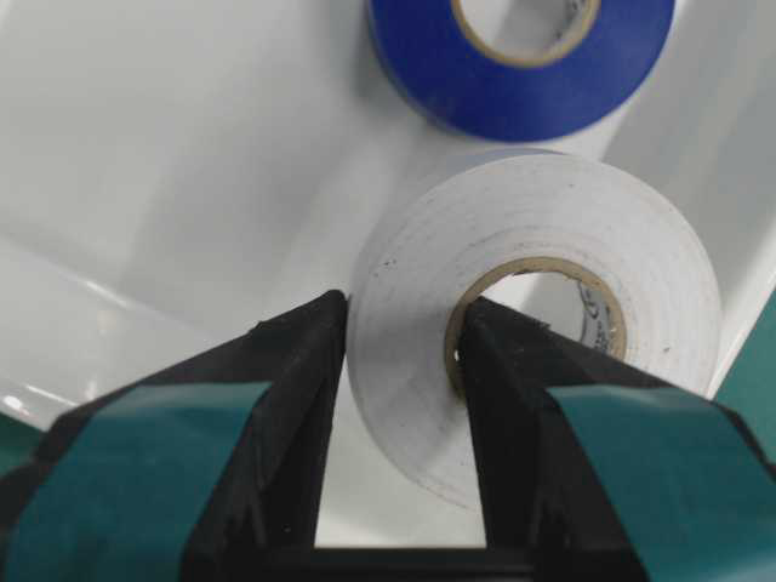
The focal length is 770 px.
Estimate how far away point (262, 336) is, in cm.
12.4
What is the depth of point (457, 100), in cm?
19.0
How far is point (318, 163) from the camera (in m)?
0.207
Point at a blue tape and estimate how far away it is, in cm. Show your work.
Pixel: (424, 61)
Opposite edges: (386, 71), (650, 71)
Apparent span = 650 - 386 = 264 px
True span ~ 6.6 cm
Distance = focal length * true span / apparent span = 770 * 6.6 / 264 = 19.2 cm
